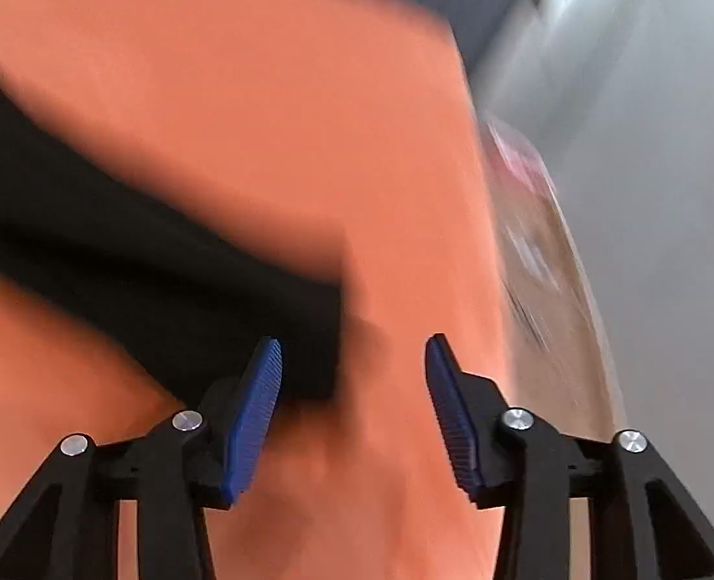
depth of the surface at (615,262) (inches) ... 46
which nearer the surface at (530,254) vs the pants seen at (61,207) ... pants seen at (61,207)
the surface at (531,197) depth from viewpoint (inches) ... 68
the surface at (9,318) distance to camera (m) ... 0.15
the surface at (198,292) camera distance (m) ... 0.20
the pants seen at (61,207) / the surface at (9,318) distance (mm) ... 75
